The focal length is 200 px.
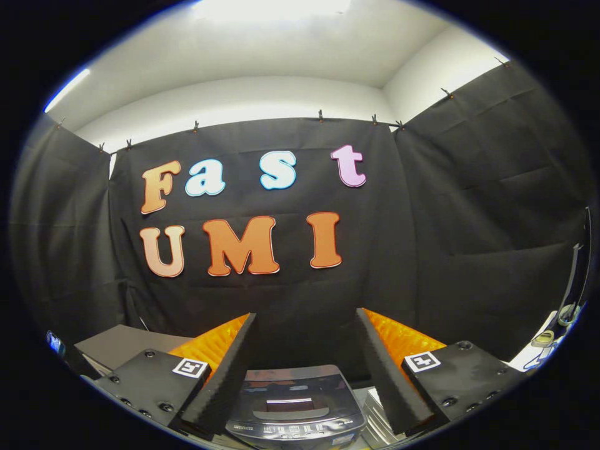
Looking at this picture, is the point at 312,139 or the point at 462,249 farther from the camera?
the point at 312,139

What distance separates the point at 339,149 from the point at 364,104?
3.892ft

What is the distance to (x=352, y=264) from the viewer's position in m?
1.020

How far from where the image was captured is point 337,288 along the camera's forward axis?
98.9 cm

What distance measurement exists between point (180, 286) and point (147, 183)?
0.728m

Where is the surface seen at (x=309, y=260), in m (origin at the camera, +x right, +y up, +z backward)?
(0.048, -0.203, -1.000)

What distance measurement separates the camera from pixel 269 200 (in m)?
1.019

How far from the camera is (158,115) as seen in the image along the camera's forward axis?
124.0cm

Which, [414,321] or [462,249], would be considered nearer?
[462,249]

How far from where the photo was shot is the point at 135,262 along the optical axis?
88.0 cm

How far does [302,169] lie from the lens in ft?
3.515

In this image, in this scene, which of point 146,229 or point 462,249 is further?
point 146,229

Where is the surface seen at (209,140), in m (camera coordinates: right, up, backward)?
(-0.555, 0.595, -1.039)

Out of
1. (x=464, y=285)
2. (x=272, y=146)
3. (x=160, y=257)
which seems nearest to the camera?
(x=464, y=285)

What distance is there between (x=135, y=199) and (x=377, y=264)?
1.502 meters

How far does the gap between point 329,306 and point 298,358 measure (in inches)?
16.33

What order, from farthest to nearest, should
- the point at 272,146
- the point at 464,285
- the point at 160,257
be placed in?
1. the point at 272,146
2. the point at 160,257
3. the point at 464,285

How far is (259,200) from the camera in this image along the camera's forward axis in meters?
1.013

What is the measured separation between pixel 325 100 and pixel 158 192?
1.714 metres

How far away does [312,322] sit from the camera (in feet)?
3.091

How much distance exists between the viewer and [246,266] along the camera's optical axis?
3.135 feet

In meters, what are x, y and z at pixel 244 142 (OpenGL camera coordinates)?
(-0.330, 0.554, -1.059)

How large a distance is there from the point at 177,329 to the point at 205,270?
49.9 centimetres
